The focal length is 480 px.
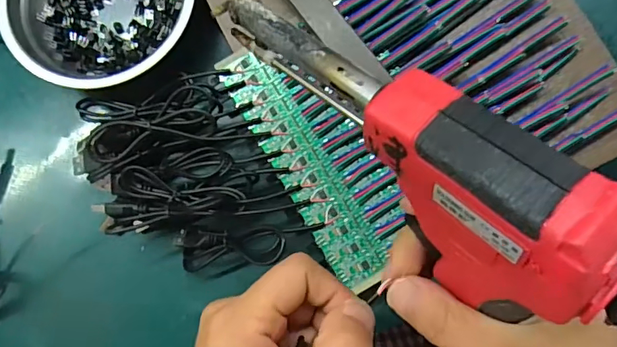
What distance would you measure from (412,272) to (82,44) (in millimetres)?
272

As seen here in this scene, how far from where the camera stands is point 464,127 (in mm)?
146

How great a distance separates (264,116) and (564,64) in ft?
0.604

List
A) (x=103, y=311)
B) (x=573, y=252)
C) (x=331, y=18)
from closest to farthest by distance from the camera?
(x=573, y=252) < (x=331, y=18) < (x=103, y=311)

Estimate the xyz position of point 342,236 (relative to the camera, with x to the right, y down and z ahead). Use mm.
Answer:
(20, 37, 286)

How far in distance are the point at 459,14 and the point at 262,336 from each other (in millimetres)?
217

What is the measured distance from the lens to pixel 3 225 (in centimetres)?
33.4

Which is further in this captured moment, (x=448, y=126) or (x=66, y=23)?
(x=66, y=23)

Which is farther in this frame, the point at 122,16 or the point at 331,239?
the point at 122,16

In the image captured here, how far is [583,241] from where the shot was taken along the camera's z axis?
12.4 centimetres

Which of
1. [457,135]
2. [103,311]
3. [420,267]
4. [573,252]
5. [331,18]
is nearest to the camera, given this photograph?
[573,252]

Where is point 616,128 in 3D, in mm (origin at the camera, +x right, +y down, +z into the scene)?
(181, -26, 282)

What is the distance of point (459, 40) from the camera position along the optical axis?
0.288m

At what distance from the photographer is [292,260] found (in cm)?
21.0

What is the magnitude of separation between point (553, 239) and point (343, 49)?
17.9 cm

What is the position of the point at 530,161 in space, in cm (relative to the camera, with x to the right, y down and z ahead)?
(6.3, -0.3, 13.6)

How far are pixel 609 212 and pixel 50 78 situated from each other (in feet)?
1.028

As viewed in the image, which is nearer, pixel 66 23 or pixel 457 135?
pixel 457 135

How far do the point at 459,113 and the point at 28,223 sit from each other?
31.0cm

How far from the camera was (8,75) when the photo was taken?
350 millimetres

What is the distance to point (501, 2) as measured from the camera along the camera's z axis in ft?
0.968

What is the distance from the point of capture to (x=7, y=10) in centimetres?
31.3

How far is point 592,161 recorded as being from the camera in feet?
0.936
